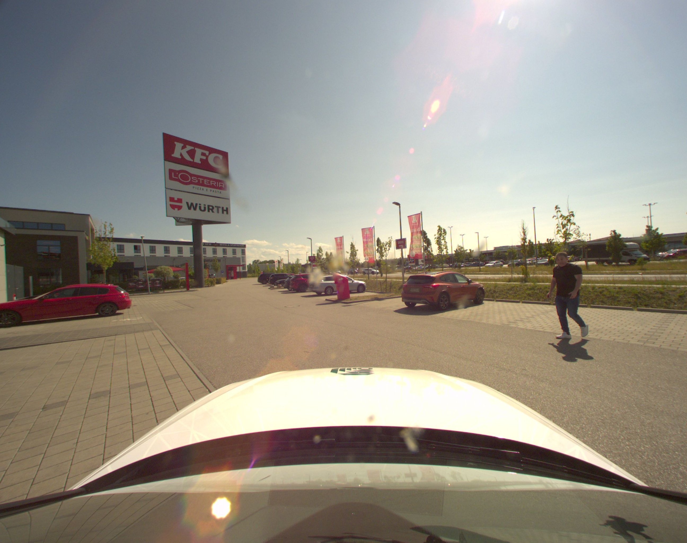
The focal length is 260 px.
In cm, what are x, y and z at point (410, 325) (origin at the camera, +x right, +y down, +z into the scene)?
(177, 156, 738)

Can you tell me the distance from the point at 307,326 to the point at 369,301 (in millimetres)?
6544

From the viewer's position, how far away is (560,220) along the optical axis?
44.5 feet

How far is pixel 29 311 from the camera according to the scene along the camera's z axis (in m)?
9.91

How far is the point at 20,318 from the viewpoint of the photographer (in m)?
9.83

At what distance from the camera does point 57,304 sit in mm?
10418

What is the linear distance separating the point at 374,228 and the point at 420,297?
19826 millimetres

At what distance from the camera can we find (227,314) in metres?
10.8

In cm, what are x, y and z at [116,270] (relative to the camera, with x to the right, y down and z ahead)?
(-2968, 6, 3287)

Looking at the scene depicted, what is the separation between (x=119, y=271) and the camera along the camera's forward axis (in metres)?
33.1

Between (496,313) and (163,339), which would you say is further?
(496,313)

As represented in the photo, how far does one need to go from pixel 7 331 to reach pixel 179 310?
5090mm

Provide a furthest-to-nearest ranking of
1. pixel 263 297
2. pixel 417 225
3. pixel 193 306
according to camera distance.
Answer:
1. pixel 417 225
2. pixel 263 297
3. pixel 193 306

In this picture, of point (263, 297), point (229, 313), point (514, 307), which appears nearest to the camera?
point (514, 307)

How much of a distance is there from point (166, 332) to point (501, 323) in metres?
9.63

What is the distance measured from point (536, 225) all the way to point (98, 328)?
184 feet

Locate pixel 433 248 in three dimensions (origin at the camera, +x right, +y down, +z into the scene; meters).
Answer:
(10.59, -2.67, 31.98)

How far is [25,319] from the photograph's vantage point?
391 inches

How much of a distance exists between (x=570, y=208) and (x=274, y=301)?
17.1m

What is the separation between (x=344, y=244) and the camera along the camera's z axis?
3563cm

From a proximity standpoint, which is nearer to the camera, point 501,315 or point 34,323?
point 501,315

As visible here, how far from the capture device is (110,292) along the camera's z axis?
11649mm

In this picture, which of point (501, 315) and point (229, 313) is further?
point (229, 313)
